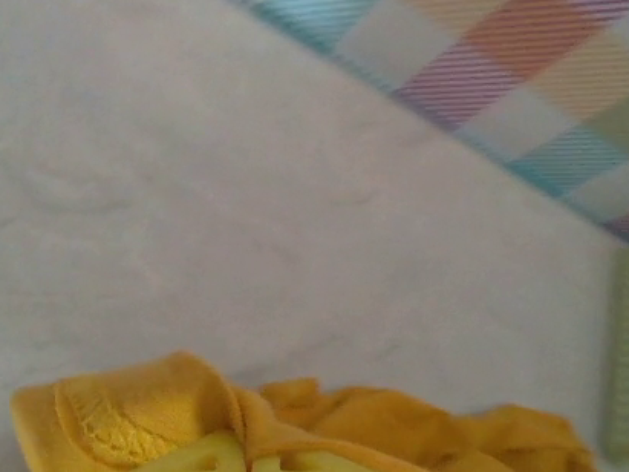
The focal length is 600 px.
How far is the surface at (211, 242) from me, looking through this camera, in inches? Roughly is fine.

18 inches.

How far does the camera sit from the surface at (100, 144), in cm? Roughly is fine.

42 centimeters.

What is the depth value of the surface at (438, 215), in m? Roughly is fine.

0.61 meters.

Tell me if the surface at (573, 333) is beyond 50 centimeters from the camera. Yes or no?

Yes.

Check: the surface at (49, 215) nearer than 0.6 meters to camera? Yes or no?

Yes.

